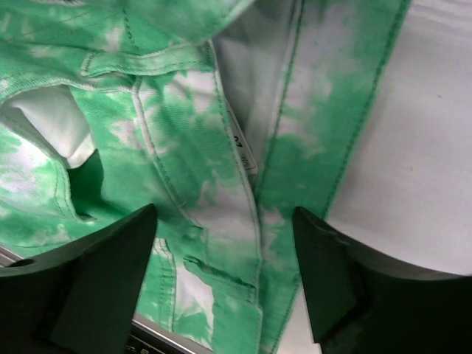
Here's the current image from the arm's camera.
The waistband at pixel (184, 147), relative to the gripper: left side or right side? Left.
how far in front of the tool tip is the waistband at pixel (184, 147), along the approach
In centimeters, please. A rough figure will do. Around 1 cm.
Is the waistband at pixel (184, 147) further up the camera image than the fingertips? Yes.
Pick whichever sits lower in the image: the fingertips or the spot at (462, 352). The spot at (462, 352).
